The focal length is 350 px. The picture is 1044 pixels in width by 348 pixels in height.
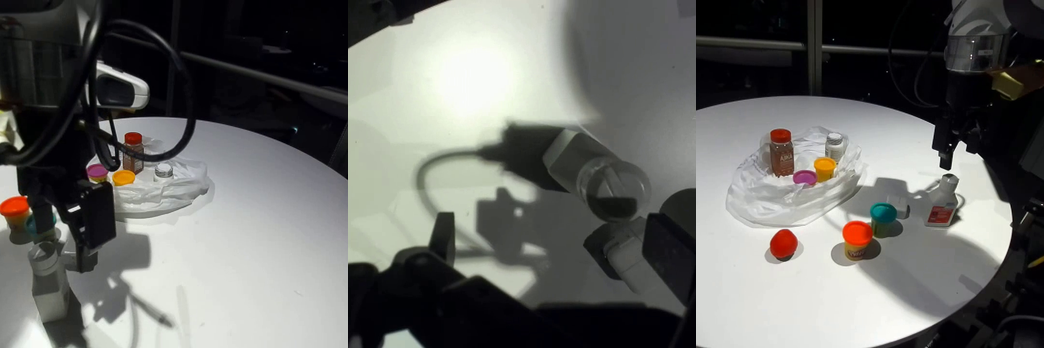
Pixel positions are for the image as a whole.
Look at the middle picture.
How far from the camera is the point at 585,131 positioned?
29.2 centimetres

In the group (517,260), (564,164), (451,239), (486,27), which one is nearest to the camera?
(451,239)

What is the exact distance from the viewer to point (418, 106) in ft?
0.943

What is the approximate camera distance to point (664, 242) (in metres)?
0.149

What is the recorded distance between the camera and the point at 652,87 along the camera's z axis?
0.941ft

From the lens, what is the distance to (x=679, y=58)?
0.928ft

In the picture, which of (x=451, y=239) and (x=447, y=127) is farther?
(x=447, y=127)

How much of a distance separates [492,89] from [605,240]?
0.517 feet

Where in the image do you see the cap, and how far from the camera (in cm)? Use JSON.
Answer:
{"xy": [619, 190], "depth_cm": 17.6}

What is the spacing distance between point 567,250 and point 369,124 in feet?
0.655

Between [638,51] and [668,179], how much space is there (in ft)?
0.342

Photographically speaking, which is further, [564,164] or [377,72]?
[377,72]

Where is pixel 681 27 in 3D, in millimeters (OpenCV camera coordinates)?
(117, -109, 279)

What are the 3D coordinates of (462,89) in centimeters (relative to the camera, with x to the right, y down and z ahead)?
(-4.9, -6.9, 28.6)

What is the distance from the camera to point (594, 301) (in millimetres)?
318

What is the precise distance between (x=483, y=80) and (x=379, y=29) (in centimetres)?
9.4

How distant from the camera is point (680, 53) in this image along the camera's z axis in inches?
11.11

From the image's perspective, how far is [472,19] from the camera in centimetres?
27.7
